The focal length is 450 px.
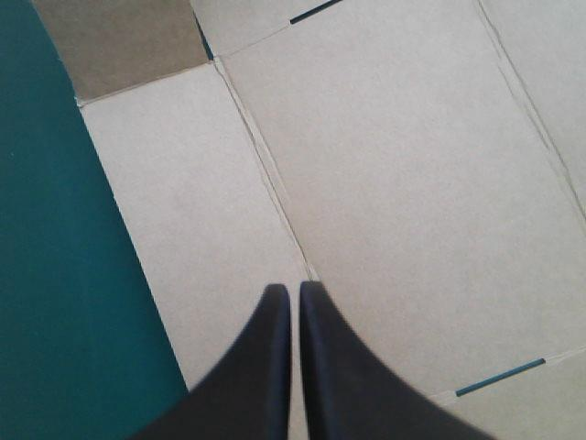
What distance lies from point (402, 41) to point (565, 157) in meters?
0.132

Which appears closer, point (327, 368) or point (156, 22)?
point (327, 368)

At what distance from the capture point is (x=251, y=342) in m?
0.087

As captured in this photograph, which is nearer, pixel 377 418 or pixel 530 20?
pixel 377 418

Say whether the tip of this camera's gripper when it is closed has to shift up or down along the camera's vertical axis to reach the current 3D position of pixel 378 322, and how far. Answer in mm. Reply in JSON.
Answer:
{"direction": "down", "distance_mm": 53}

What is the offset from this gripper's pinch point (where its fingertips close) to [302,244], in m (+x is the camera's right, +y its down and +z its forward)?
(0.008, 0.001, 0.197)

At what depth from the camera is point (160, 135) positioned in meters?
0.335

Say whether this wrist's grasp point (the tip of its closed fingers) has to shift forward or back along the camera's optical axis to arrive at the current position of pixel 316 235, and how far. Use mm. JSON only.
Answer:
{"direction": "forward", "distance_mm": 196}

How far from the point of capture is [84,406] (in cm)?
32.9

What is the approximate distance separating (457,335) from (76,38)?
1.012 ft

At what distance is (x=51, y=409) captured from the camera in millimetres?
332

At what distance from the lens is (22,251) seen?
1.124 ft

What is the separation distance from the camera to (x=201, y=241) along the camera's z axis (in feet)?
1.069

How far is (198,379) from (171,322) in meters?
0.044

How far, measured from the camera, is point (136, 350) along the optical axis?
1.072 ft

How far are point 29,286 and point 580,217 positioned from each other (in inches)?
15.23

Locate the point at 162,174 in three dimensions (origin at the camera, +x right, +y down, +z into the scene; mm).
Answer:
(-93, -17, 333)

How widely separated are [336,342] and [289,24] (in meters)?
0.287

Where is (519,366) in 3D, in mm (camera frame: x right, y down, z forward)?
(148, 109, 295)

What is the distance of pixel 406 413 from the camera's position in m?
0.063

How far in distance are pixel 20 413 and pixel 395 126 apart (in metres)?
0.342

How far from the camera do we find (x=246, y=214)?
1.061ft

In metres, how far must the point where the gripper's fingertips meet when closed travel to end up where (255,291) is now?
0.203

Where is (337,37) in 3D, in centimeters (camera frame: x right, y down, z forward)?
(3.4, -11.4, 32.4)
